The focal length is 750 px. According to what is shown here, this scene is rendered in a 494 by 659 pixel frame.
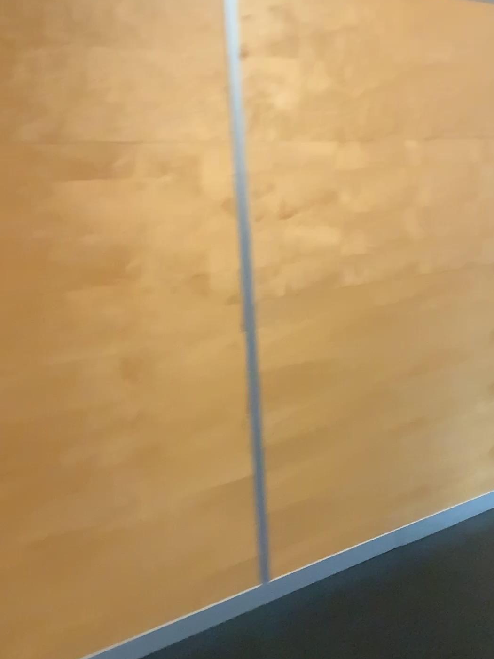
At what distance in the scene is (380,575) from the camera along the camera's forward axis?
2777 mm

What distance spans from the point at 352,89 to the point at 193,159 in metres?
0.68

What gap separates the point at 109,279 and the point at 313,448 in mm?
1000

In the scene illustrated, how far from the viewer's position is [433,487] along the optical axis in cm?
308

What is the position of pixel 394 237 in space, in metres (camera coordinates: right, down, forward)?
(0.55, -0.34, 2.79)

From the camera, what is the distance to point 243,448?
2.50 metres

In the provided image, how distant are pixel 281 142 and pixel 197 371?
789 mm

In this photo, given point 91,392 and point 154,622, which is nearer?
point 91,392

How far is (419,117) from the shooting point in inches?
110

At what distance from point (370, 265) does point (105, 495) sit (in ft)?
4.06

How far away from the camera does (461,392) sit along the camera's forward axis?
3.11m

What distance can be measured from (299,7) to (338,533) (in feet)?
6.02

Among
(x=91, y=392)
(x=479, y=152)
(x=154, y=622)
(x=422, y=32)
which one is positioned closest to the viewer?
(x=91, y=392)

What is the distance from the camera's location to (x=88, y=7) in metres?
2.03

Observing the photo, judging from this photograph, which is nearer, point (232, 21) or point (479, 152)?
point (232, 21)

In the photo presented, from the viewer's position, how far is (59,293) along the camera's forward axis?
2074 millimetres

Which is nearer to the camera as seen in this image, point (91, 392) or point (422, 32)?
point (91, 392)

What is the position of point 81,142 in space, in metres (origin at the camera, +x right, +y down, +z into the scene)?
(-0.45, -0.50, 2.06)

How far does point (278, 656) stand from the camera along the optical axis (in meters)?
2.30

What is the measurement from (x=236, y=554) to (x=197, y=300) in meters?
0.89

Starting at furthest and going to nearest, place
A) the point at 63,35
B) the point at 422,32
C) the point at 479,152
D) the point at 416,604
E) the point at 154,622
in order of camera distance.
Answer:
the point at 479,152 > the point at 422,32 > the point at 416,604 > the point at 154,622 > the point at 63,35

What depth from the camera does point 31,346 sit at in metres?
2.04

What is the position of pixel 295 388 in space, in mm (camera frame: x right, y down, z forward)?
(171, 207, 2602)
